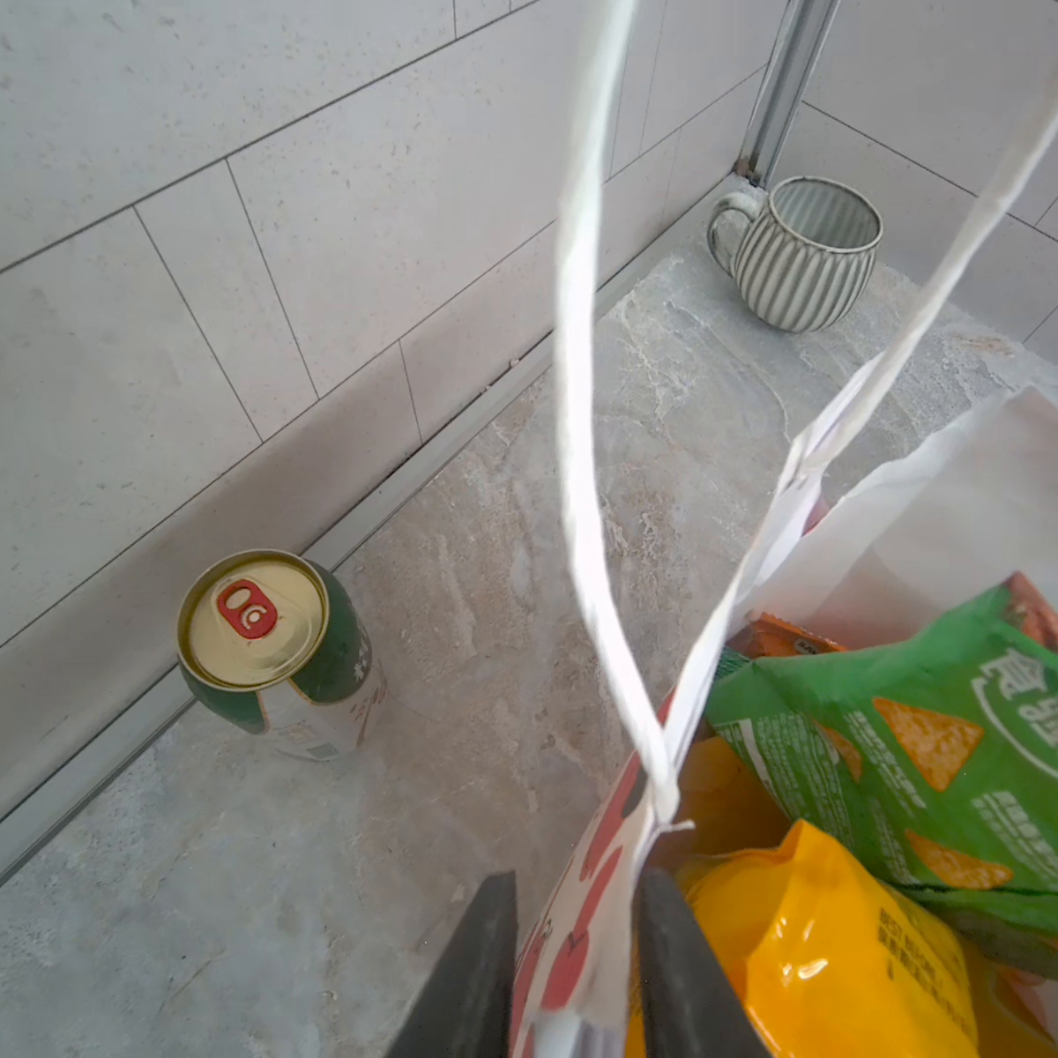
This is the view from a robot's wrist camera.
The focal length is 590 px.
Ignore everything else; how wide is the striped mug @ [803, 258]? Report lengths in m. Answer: 0.133 metres.
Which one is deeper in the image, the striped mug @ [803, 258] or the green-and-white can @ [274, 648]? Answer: The striped mug.
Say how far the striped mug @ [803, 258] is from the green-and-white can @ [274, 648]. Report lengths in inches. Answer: 17.7 inches.
